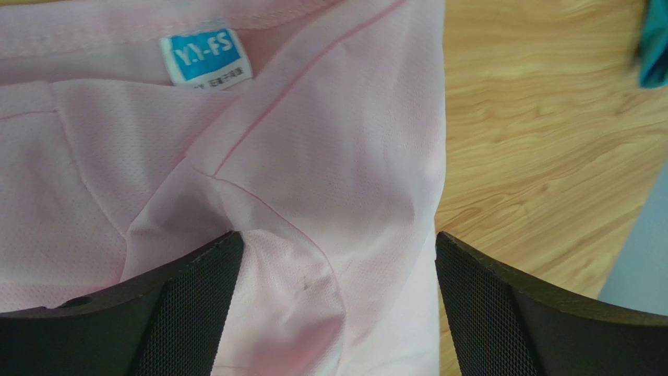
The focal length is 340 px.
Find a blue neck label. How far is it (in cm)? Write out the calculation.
Position in the image: (208, 58)
Edges: (166, 67), (246, 55)
Size in the image = sqrt((246 - 166)^2 + (67 - 55)^2) = 81 px
Actual size ≈ 2.7 cm
Distance = focal length * actual size / size in the image = 340 * 2.7 / 81 = 11.3 cm
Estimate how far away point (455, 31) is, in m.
0.163
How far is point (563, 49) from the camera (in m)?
0.212
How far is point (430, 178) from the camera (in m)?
0.182
